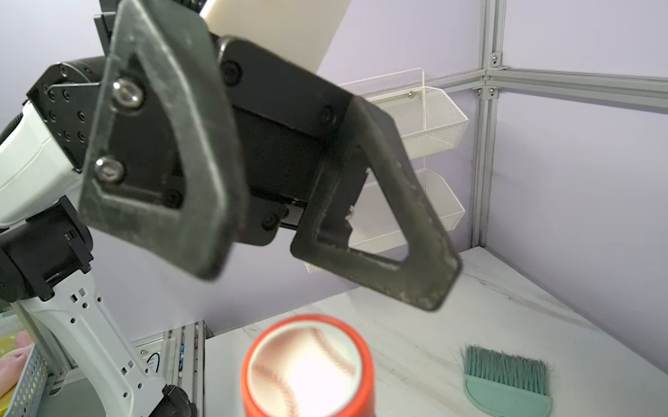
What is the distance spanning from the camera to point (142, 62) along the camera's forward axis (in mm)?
81

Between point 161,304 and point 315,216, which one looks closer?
point 315,216

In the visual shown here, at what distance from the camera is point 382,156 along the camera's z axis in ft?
0.380

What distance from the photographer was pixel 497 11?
2.382 ft

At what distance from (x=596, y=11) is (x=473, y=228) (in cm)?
50.1

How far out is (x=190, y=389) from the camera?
63.2cm

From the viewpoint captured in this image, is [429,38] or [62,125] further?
[429,38]

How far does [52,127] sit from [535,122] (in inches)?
30.51

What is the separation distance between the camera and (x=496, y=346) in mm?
646

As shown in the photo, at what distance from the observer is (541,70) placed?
0.677 meters

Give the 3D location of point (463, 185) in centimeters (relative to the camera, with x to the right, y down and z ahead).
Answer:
(31.7, -5.4, 89.3)

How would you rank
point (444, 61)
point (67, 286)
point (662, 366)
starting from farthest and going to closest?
point (444, 61), point (662, 366), point (67, 286)

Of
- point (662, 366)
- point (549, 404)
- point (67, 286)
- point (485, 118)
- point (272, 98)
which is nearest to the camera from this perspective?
point (272, 98)

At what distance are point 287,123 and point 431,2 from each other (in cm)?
69.5

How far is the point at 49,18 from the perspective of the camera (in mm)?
508

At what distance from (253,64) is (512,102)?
773 mm

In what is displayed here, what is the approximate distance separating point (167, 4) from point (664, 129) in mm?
666

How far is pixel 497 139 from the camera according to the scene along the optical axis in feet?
2.705

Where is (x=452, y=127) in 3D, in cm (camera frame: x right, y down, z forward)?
(20.5, -13.2, 62.9)

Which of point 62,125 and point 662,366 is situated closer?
point 62,125

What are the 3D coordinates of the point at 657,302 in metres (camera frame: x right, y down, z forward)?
(0.506, 0.139, 0.588)

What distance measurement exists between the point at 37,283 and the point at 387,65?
0.657 m

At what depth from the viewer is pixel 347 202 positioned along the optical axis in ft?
0.466
